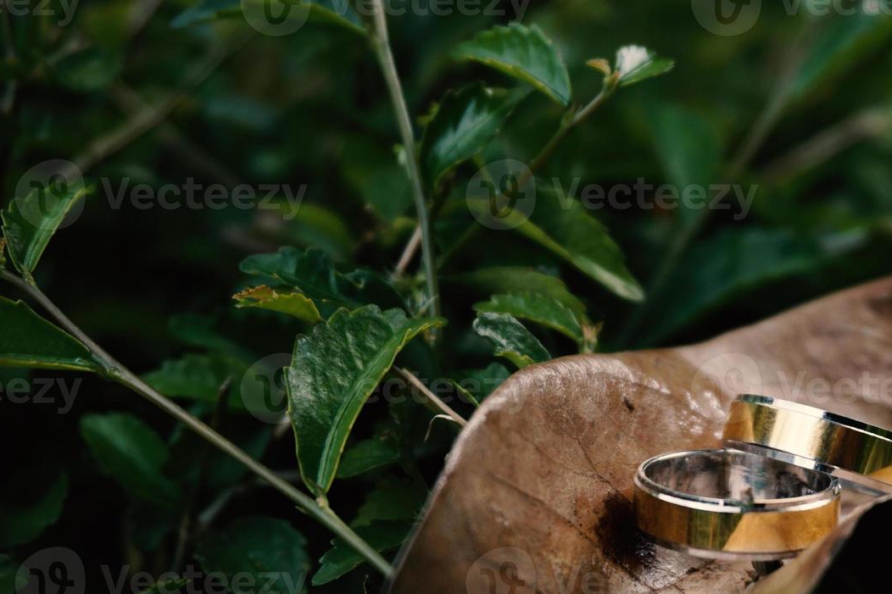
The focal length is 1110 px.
The range from the camera to the thin branch at (202, 428) is 118mm.
In the depth comparison of the dry brown leaf at (588, 532) and the polished gold band at (827, 443), the closer one is the dry brown leaf.
